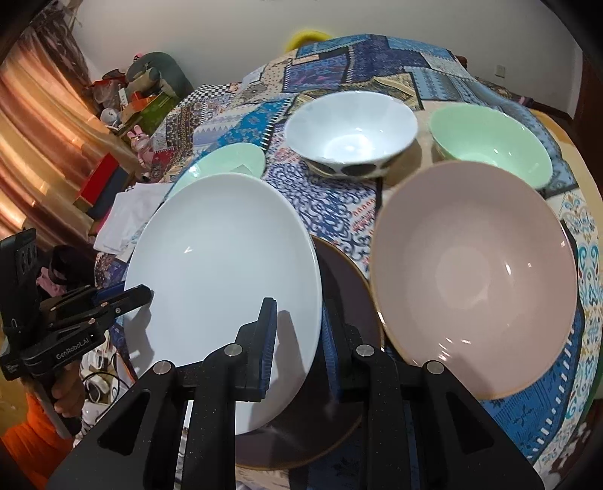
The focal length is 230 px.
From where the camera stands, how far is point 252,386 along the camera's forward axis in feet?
0.212

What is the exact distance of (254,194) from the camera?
155mm

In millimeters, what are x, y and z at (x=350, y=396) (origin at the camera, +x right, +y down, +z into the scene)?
(18, 48, 65)

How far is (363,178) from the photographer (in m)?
0.214

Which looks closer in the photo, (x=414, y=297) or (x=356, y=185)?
(x=414, y=297)

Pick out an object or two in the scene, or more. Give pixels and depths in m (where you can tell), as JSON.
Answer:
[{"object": "large white plate", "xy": [222, 279], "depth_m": 0.171}, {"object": "dark brown plate", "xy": [343, 286], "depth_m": 0.157}, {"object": "white bowl", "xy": [350, 132], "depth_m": 0.266}, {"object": "pink bowl", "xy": [475, 279], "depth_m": 0.137}, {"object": "green bowl", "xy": [490, 143]}]

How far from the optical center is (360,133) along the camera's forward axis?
0.855ft

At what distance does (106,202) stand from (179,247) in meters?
1.011

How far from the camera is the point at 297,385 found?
0.335 ft

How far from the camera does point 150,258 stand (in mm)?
192

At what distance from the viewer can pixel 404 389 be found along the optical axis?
6.2cm

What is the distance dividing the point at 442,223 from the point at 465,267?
0.040m

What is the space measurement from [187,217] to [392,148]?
0.214 metres

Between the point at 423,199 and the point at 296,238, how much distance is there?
0.095 metres

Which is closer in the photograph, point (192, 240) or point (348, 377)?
point (348, 377)

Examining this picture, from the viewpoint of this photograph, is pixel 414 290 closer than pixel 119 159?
Yes

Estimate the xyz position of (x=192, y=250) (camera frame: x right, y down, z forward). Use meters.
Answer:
(-0.089, 0.000, 0.189)

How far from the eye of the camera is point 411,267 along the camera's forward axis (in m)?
0.145
